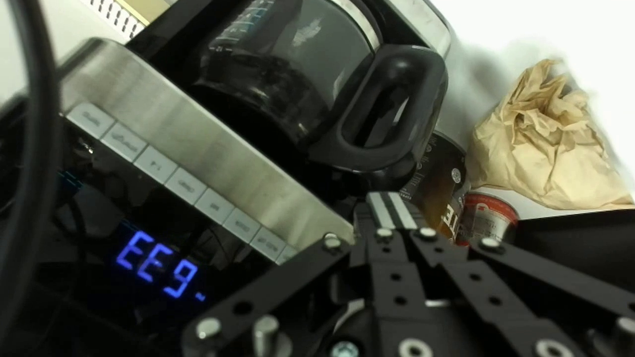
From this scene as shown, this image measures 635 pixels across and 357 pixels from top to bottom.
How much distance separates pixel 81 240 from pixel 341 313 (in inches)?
4.45

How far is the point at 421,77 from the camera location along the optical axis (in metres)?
0.270

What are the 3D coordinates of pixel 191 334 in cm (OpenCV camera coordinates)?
(-2.9, 3.5, 8.3)

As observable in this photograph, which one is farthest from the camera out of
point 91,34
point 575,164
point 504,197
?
point 91,34

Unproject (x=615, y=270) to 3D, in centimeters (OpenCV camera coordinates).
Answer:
(29.2, 8.9, 35.9)

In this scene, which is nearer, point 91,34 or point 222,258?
point 222,258

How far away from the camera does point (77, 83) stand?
0.529 ft

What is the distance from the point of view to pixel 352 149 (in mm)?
237

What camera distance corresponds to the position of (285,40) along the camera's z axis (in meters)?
0.264

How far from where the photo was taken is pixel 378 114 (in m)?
0.300

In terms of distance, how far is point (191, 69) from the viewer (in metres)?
0.253

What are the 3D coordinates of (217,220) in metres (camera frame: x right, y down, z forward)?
(-0.049, 0.019, 0.174)

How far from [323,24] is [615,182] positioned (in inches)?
11.70

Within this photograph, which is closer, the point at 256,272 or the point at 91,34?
the point at 256,272

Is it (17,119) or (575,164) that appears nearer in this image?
(17,119)

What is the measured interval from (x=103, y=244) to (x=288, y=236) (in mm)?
85

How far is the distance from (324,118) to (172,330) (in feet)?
0.538

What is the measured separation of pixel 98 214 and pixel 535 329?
0.534 feet

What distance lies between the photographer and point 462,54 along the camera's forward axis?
351 millimetres

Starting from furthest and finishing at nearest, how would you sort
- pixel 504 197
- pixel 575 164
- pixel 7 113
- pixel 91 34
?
pixel 91 34 → pixel 504 197 → pixel 575 164 → pixel 7 113

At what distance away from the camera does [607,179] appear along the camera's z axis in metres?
0.330

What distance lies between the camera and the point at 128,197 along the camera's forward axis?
0.162 m

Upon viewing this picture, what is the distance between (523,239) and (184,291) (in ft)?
1.449
